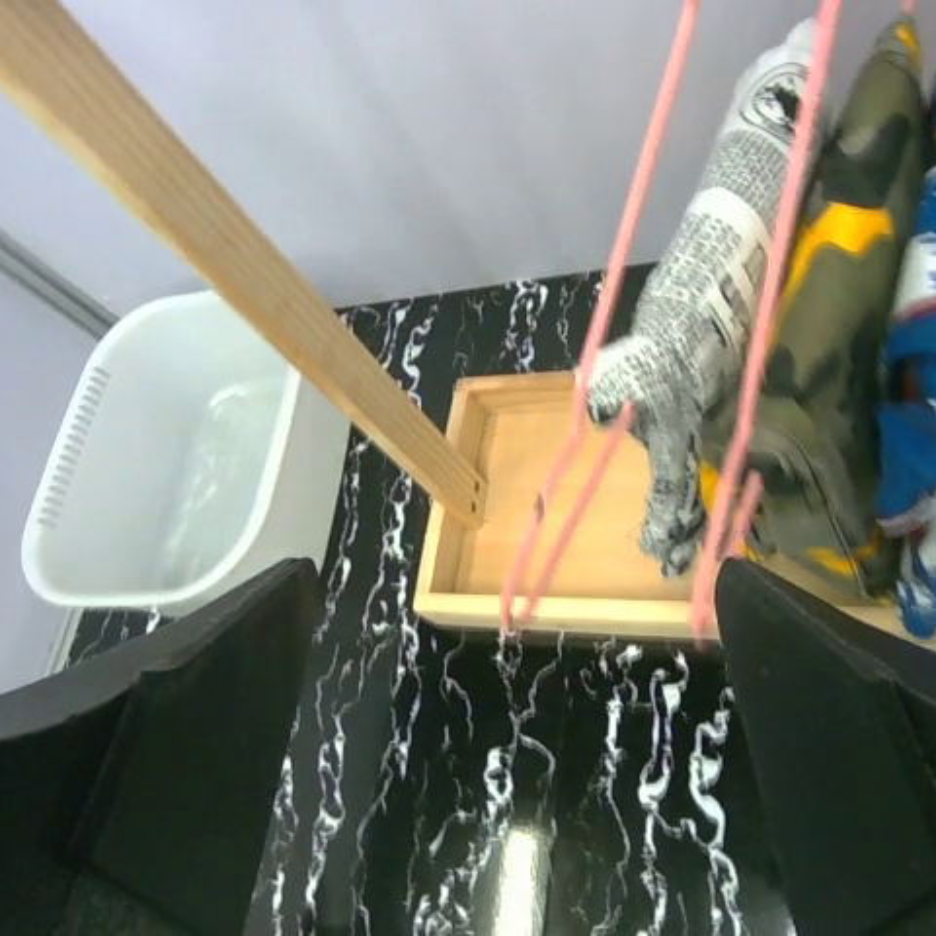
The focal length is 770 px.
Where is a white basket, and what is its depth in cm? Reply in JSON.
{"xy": [192, 476], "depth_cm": 90.0}
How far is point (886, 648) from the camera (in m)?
0.096
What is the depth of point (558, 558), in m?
0.683
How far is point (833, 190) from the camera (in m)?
0.342
